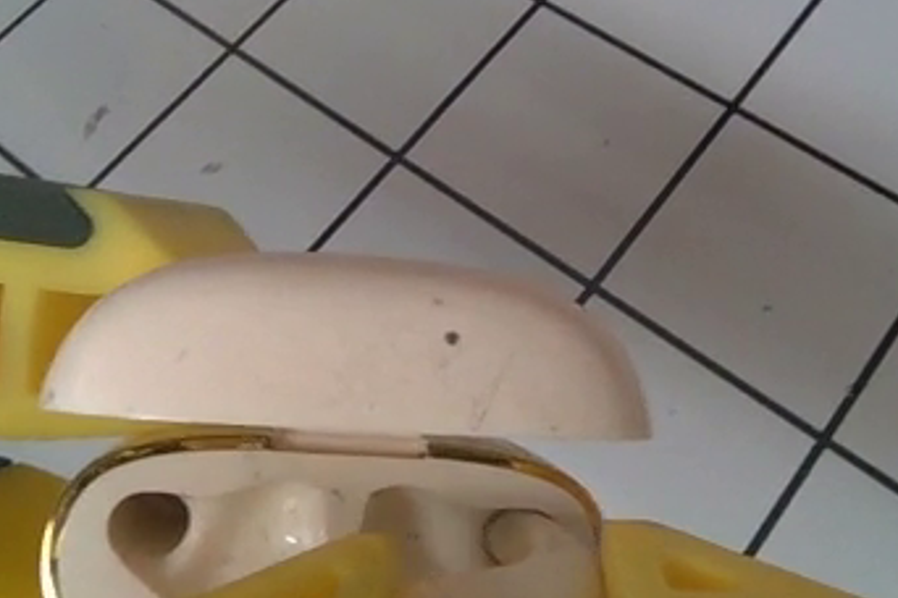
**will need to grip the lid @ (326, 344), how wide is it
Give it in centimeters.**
1.5

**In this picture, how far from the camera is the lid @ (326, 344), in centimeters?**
8.3

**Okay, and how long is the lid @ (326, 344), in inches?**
1.8

